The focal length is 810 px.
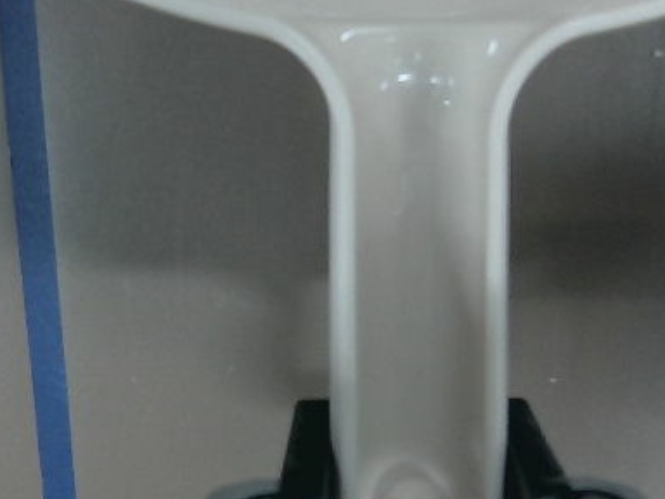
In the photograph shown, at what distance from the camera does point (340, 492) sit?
14.5cm

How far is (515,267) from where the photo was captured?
213mm

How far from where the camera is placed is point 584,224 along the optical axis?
209mm

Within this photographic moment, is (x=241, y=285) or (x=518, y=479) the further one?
(x=241, y=285)

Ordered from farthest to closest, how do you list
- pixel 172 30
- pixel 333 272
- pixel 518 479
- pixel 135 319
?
pixel 135 319 > pixel 172 30 > pixel 333 272 > pixel 518 479

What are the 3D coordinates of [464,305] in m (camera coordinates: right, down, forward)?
(0.025, 0.011, 0.154)

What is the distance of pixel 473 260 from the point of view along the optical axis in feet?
0.50

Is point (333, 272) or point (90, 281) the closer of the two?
point (333, 272)

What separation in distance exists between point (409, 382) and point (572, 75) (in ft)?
0.30

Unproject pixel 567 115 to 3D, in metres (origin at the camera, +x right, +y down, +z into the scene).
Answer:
(0.059, -0.034, 0.201)

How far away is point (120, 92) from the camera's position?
0.21m

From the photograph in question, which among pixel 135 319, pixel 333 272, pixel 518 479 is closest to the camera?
pixel 518 479

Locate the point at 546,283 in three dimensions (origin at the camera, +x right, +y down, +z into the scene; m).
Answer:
(0.057, 0.009, 0.214)

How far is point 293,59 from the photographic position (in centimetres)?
20.2

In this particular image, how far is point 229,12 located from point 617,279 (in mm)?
124

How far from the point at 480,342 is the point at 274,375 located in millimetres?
88

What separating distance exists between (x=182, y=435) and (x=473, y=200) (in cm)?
12.3

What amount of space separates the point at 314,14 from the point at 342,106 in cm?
2.4

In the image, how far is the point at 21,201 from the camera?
21.6cm

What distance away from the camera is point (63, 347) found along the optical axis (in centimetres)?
22.6

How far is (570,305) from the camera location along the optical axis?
215 millimetres

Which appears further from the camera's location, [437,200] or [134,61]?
[134,61]

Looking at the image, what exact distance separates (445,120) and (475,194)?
0.051 ft
